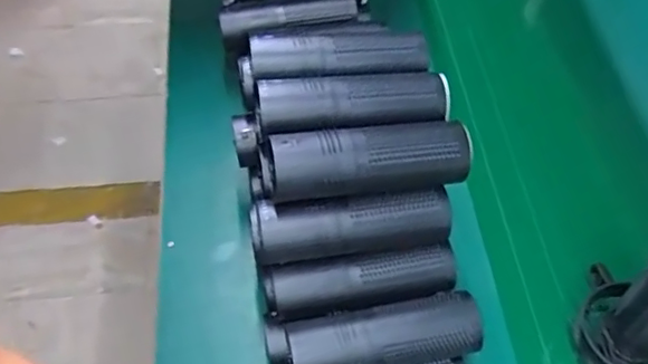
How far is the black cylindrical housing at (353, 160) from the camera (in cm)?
52.7
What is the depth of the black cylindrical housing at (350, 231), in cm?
54.6
